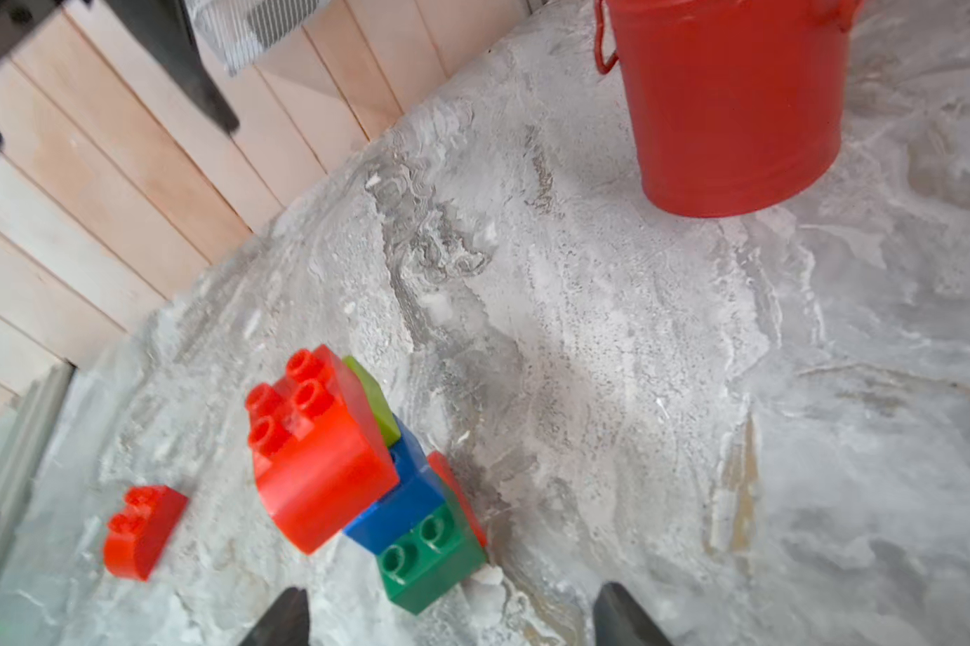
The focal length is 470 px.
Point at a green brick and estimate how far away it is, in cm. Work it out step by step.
Location: (437, 553)
Edge pixels: (386, 590), (469, 527)
Size in the image = sqrt((469 - 386)^2 + (590 - 527)^2) = 104 px
True size ≈ 3.4 cm
Depth = focal length * true size / size in the image = 470 * 3.4 / 104 = 15.4 cm
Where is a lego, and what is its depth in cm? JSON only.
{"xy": [142, 524], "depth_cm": 28.8}
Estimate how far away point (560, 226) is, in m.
0.295
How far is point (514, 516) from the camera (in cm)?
19.5
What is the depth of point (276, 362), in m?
0.368
